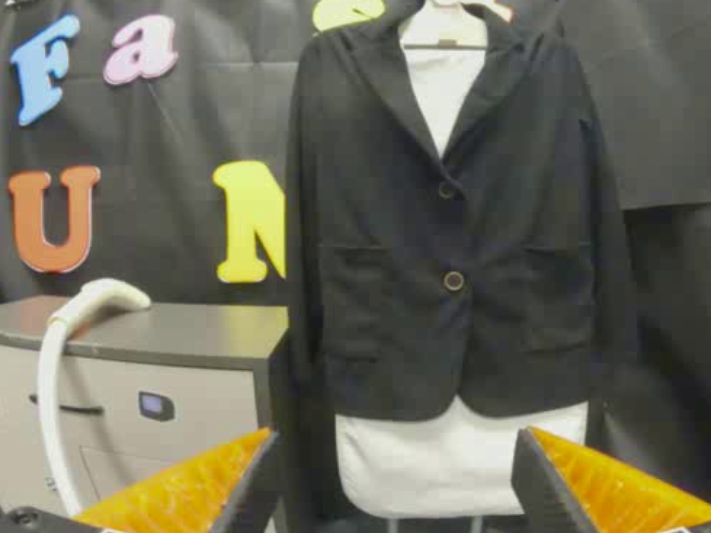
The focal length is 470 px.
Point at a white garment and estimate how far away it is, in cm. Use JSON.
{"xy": [422, 466], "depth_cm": 55.3}
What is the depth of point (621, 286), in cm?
56.9
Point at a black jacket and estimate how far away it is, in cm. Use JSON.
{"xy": [460, 266], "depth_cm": 54.9}
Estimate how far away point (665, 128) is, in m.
0.75
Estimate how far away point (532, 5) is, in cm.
112.4
